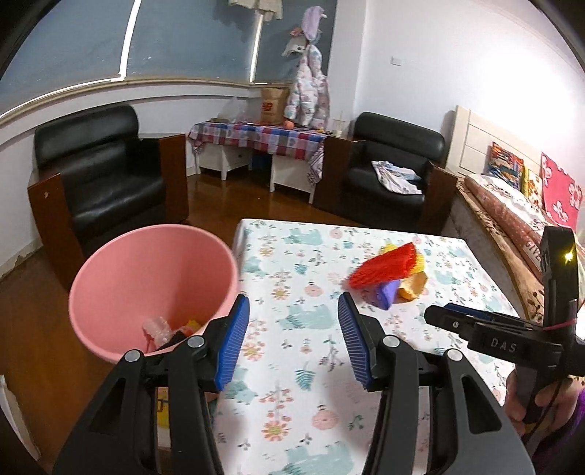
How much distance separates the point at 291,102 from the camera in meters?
1.571

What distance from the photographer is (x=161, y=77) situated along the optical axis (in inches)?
47.23

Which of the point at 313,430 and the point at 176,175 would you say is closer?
the point at 313,430

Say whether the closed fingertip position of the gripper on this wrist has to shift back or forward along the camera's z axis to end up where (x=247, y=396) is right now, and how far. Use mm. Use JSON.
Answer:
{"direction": "forward", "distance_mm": 28}

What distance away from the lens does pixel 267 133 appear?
1548 millimetres

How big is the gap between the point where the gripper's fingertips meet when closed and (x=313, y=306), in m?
0.147

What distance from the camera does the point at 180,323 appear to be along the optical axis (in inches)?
15.08

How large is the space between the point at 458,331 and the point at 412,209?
1.279 m

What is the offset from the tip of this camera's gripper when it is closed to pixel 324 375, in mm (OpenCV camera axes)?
(30, 97, 61)

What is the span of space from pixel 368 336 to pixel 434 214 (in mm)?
1440

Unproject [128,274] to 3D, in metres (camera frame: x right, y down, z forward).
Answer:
(-0.256, 0.052, 0.278)

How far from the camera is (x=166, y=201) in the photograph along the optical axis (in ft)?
3.542

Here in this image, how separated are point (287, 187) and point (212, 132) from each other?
0.852 meters

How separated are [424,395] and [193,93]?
7.509 feet

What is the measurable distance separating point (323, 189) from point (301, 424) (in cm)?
149.9

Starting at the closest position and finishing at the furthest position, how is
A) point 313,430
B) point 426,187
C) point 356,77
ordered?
point 313,430 < point 426,187 < point 356,77

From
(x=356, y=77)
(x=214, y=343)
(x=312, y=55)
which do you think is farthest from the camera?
(x=356, y=77)

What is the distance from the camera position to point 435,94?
4.491 ft

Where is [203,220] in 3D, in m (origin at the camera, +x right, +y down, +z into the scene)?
(-0.573, -0.132, 1.347)

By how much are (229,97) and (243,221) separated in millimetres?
2274

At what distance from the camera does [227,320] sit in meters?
0.094

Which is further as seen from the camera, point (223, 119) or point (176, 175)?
point (223, 119)

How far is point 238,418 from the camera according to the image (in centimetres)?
14.0

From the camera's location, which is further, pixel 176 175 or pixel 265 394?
pixel 176 175

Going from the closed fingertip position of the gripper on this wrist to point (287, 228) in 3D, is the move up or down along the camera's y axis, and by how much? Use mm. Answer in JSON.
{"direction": "up", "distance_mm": 57}

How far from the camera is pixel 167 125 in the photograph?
4.991 ft

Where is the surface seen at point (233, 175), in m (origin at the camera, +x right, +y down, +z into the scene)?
(-0.587, -0.640, 2.090)
